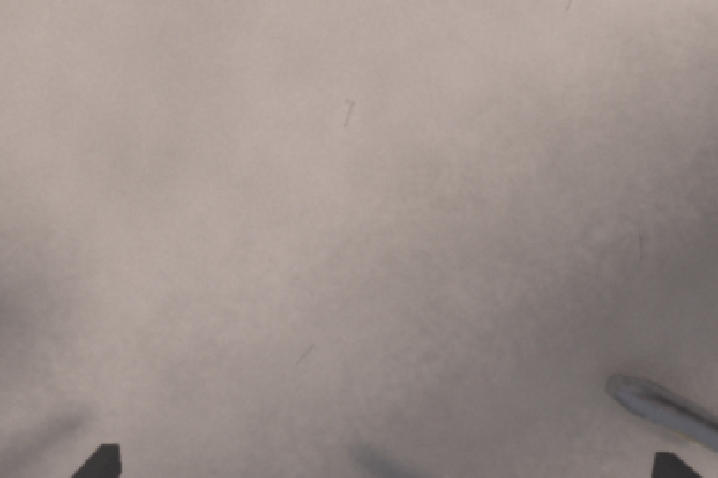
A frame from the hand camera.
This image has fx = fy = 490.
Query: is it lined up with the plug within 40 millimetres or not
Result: Nope
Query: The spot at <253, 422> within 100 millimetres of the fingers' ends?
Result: Yep
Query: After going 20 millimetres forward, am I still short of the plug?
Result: Yep
